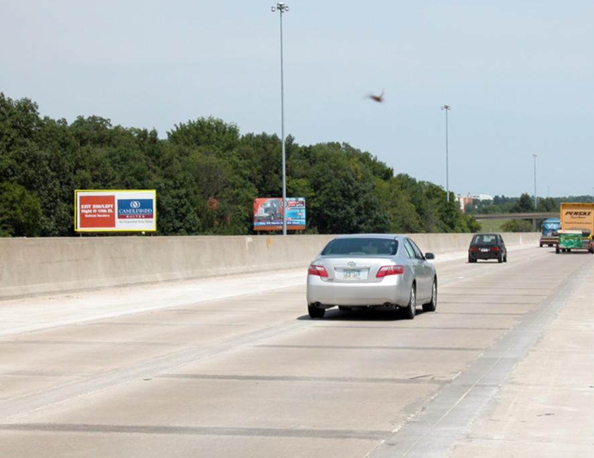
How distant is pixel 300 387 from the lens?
1113cm

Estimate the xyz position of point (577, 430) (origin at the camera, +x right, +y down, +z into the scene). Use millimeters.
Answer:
(2251, 1621, 8587)

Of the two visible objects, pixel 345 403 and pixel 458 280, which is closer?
pixel 345 403

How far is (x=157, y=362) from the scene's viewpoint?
13069mm

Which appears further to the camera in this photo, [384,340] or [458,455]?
[384,340]

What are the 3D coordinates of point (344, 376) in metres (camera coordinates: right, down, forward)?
(0.53, 1.64, 11.94)

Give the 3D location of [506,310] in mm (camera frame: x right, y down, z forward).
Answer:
(4162, 1617, 21275)

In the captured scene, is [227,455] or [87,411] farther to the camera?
[87,411]

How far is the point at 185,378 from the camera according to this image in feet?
38.6

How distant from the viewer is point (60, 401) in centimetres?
1022

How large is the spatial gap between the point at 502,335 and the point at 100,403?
25.5 ft

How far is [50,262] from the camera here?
81.4ft

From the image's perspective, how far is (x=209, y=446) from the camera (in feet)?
26.6

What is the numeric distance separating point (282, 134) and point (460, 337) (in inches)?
1580

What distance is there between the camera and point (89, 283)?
26478mm

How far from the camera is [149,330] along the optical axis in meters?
17.1

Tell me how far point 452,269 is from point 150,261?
1688 centimetres

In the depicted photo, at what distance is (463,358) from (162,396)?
451 centimetres

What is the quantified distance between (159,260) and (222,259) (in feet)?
16.3

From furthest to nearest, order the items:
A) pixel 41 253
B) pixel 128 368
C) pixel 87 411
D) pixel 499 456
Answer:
pixel 41 253 > pixel 128 368 > pixel 87 411 > pixel 499 456

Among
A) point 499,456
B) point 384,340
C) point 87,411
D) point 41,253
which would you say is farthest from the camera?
point 41,253

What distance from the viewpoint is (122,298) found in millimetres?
24413

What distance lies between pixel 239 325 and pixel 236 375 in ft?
19.6
